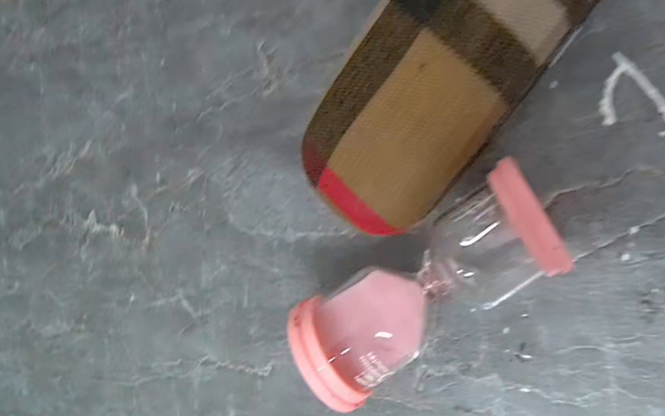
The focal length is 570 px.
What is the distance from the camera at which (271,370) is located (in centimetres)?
25.3

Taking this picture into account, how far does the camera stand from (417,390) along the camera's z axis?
226mm

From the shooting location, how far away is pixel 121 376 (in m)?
0.285

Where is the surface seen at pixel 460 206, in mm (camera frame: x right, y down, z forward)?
(46, -1, 193)

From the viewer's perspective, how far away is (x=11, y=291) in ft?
1.037

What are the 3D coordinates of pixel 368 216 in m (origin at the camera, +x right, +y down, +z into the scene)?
(0.015, 0.003, 0.205)

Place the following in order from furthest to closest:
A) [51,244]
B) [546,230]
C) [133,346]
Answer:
1. [51,244]
2. [133,346]
3. [546,230]

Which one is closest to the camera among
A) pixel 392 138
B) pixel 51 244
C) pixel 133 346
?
pixel 392 138

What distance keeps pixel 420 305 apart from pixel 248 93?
122 millimetres

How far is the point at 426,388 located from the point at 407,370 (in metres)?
0.010

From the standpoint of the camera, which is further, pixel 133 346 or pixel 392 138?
pixel 133 346

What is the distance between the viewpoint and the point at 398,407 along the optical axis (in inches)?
9.03

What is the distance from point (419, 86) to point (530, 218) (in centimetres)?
5.8

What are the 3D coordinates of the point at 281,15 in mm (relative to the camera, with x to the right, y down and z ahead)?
(-20, -80, 262)

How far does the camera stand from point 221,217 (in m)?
0.268

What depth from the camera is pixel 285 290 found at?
25.2 centimetres

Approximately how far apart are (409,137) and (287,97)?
0.262 ft

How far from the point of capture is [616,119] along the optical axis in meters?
0.201

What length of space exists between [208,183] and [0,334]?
13.8cm

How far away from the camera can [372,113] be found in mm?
203

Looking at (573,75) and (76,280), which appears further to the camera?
(76,280)

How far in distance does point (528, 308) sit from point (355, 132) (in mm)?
91
